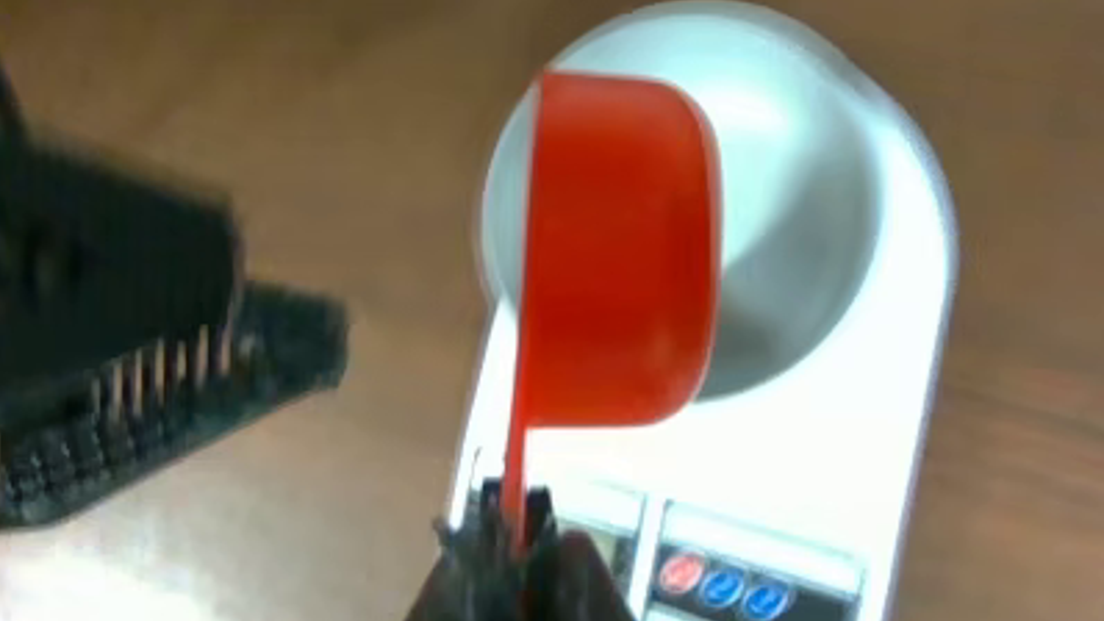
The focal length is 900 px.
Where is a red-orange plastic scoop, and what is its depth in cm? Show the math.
Location: (628, 187)
Edges: (518, 302), (714, 320)
Apparent span = sqrt((714 - 518)**2 + (320 - 302)**2) = 197 px
Actual span ~ 2.8 cm
Distance = focal length * actual span / apparent span = 900 * 2.8 / 197 = 12.8 cm
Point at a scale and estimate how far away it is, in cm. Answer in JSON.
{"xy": [739, 500], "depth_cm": 29.9}
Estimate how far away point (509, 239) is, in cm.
27.9
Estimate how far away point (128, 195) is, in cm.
10.9
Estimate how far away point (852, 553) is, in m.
0.284
